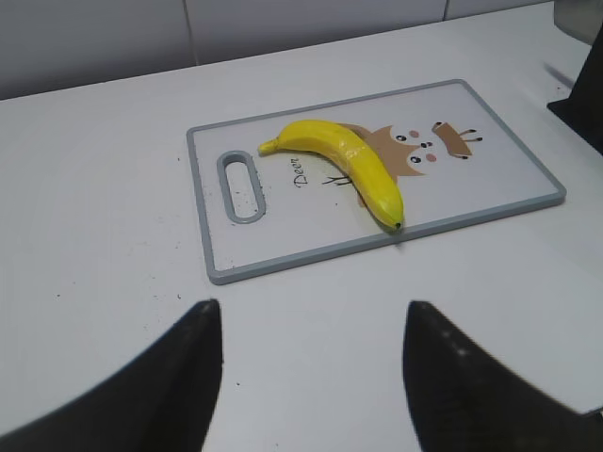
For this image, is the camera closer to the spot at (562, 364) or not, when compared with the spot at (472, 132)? Yes.
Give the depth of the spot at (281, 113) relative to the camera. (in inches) 22.3 inches.
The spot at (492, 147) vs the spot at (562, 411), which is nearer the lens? The spot at (562, 411).
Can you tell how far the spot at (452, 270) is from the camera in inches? 16.2 inches.
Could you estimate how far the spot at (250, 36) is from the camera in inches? 26.9 inches.
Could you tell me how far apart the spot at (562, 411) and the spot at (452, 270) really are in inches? 13.9 inches.
